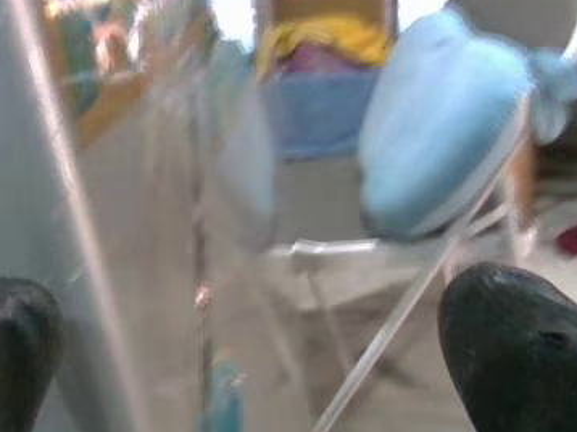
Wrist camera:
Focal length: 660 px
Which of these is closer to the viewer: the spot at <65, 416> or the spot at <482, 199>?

spot at <65, 416>

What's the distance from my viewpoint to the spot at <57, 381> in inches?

4.2

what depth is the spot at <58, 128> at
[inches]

3.7

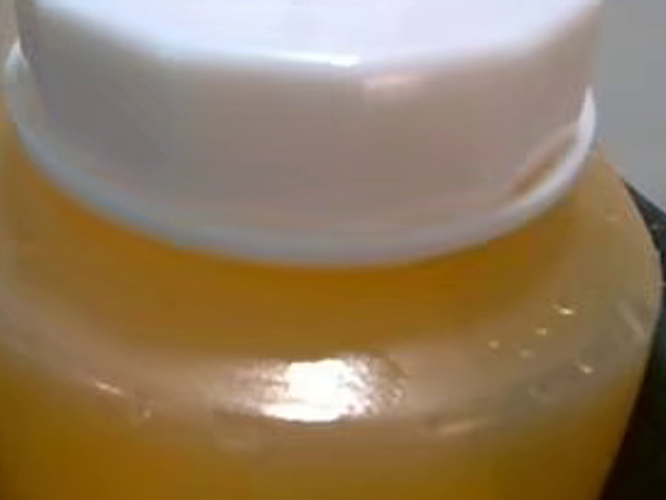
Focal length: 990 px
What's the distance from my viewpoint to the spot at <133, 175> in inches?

2.2

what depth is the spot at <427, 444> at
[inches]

2.2

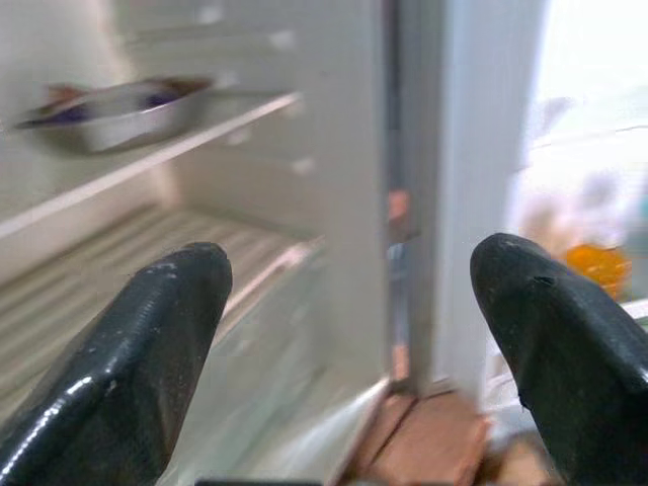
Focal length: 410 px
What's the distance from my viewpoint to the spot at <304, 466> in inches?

19.2

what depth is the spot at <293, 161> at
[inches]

17.9

